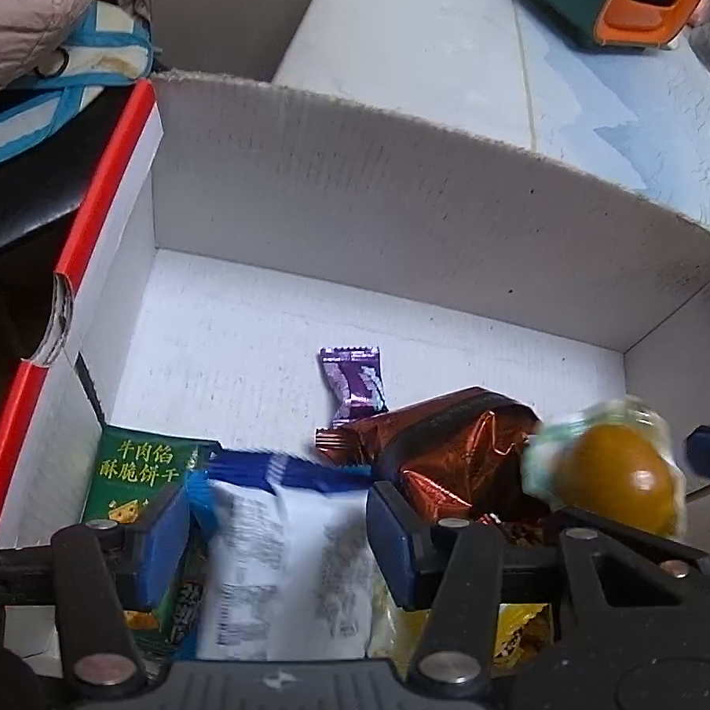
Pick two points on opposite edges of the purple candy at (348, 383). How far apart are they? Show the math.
Real span: about 2.5 cm
Edges: (327, 387), (382, 377)
Apparent span = sqrt((382 - 327)^2 + (387 - 377)^2) = 56 px
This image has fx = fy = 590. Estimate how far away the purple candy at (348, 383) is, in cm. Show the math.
Distance from the camera = focal length * real span / apparent span = 590 * 2.5 / 56 = 26.3 cm
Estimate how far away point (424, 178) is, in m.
0.226
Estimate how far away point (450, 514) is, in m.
0.189
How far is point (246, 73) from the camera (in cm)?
118.8
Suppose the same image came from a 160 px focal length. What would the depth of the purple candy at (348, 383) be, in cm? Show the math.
Distance from the camera = focal length * real span / apparent span = 160 * 2.5 / 56 = 7.1 cm
